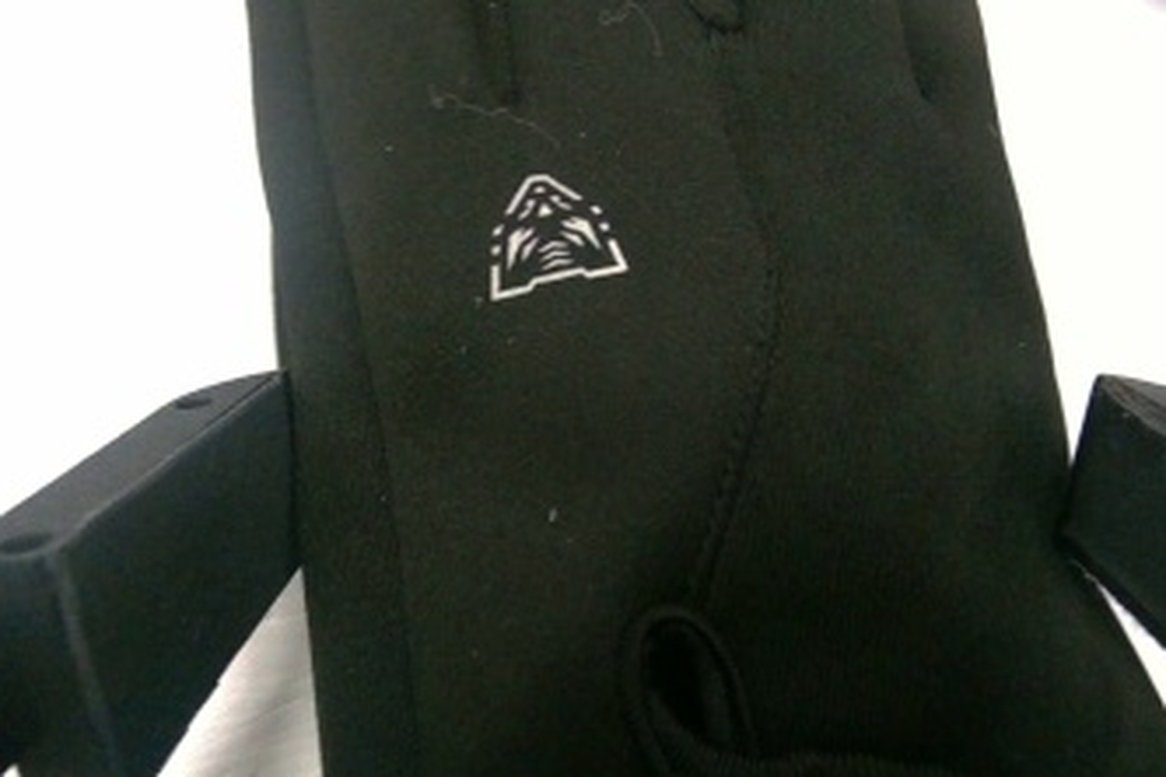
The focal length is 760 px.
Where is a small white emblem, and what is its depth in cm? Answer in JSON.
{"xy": [554, 243], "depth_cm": 10.0}
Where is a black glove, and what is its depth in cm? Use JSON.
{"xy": [667, 432], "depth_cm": 9.1}
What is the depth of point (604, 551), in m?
0.085
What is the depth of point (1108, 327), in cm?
12.1
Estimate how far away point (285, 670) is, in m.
0.087
